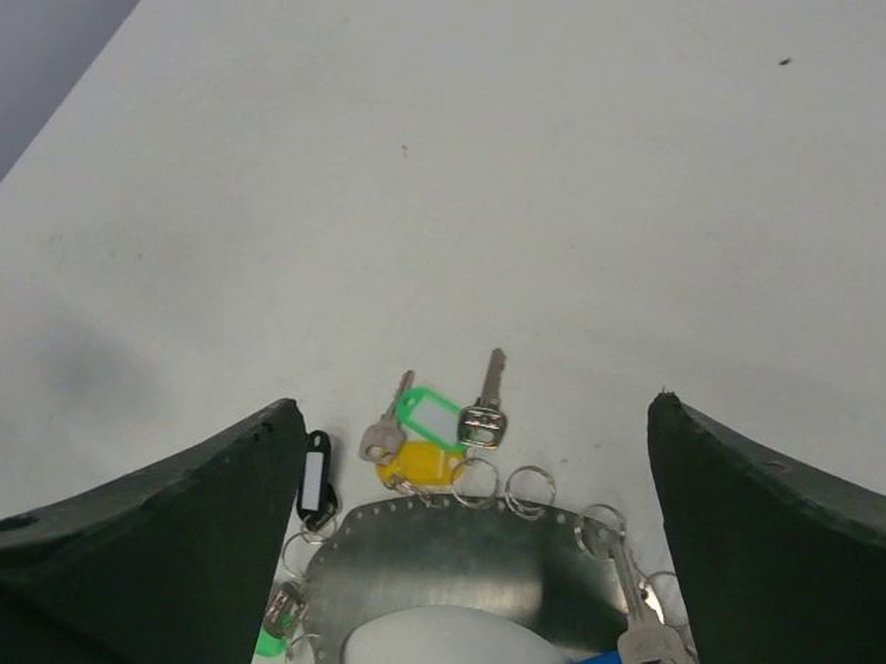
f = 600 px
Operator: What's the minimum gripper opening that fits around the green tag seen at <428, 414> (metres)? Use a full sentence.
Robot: The width across the green tag seen at <428, 414> works out to 0.02 m.
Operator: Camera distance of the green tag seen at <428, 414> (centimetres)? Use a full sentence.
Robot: The z-distance from the camera to the green tag seen at <428, 414> is 32 cm.
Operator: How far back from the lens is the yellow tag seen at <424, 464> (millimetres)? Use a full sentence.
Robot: The yellow tag seen at <424, 464> appears at a camera distance of 304 mm.
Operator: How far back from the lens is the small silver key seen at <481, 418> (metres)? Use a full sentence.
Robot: In camera coordinates, the small silver key seen at <481, 418> has a depth of 0.30 m.
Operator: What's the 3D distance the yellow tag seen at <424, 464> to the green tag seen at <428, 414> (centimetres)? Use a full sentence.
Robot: The green tag seen at <428, 414> lies at a distance from the yellow tag seen at <424, 464> of about 3 cm.
